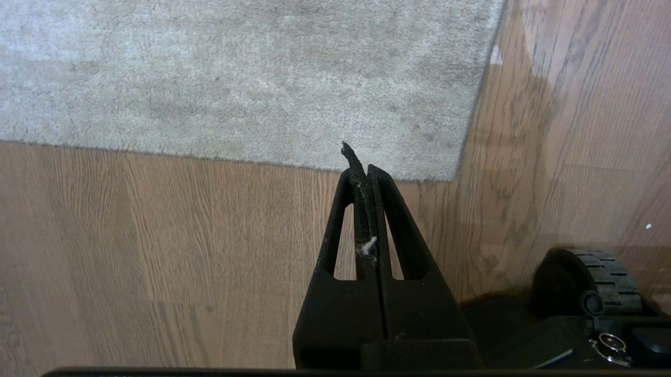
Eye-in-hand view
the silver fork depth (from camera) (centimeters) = Not found.
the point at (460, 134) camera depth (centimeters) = 45.5
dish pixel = No dish visible.
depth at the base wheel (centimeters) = 43.5
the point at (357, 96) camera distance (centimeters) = 44.2
